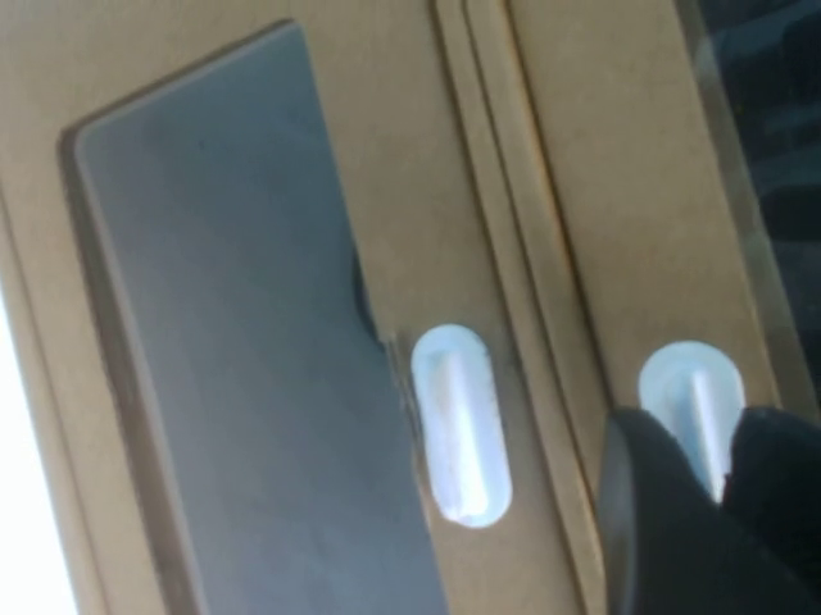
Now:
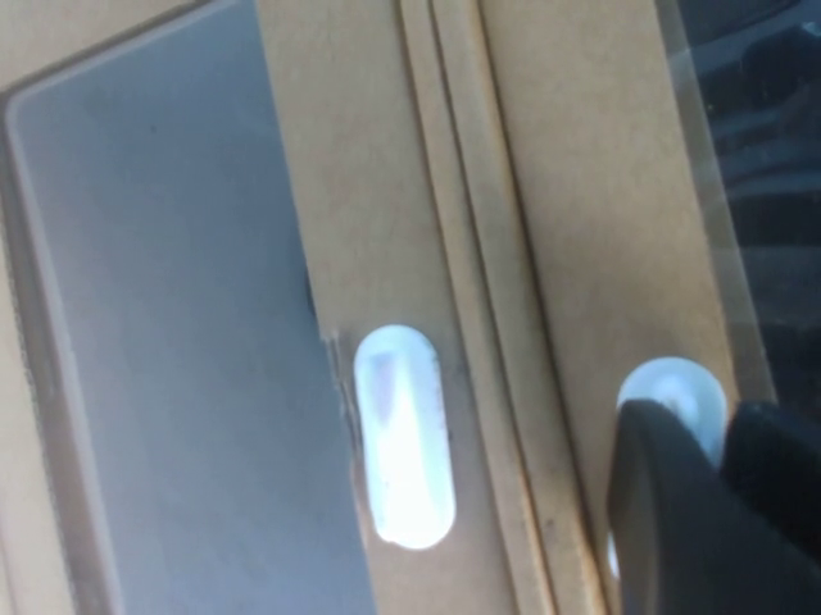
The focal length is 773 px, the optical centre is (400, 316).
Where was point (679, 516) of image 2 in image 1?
on the gripper
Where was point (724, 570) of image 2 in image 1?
on the gripper
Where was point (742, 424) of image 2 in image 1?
on the gripper
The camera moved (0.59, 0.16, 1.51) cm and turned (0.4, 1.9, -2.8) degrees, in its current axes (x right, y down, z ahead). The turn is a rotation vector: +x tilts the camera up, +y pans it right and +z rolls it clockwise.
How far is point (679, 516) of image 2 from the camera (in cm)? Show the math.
Match in image 1: it moves with the camera, so can't triangulate
Depth ≈ 8.2 cm
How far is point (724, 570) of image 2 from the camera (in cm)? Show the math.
Match in image 1: it moves with the camera, so can't triangulate
Depth ≈ 7.1 cm
